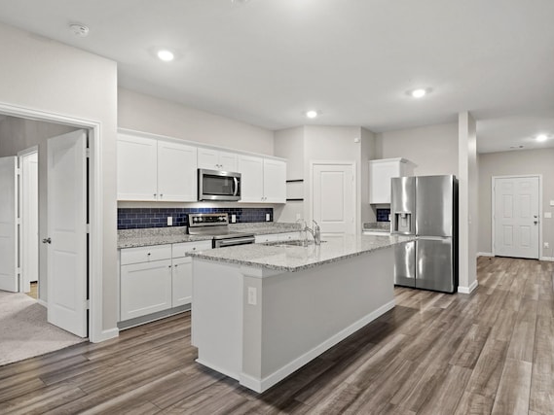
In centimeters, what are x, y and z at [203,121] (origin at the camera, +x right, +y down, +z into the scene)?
(-110, -128, 512)

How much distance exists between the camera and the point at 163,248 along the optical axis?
3.83 meters

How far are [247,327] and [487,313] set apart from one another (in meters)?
3.26

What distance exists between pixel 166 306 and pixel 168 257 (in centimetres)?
56

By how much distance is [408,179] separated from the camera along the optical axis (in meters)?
5.45

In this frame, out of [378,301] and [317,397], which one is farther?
[378,301]

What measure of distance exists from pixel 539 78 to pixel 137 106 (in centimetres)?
465

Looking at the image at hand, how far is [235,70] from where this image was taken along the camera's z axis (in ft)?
11.9

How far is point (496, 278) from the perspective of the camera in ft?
20.2

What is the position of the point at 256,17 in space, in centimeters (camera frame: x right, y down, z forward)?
(-16, -144, 261)

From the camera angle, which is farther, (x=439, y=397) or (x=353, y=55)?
(x=353, y=55)

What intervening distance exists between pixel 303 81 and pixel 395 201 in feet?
8.84

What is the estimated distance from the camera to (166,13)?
2.56m

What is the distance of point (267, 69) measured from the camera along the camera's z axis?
362 centimetres

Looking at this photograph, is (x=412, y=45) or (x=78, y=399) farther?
(x=412, y=45)

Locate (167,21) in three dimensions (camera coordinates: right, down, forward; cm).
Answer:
(-85, -144, 268)

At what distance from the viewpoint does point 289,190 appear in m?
6.19

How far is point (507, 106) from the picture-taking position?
15.8 ft

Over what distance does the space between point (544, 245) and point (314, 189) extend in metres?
6.03

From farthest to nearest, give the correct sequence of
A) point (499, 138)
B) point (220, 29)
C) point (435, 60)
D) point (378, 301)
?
point (499, 138), point (378, 301), point (435, 60), point (220, 29)

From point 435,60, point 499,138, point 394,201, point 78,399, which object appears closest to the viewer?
point 78,399

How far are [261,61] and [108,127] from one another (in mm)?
1621

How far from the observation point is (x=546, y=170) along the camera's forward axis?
8.03 metres
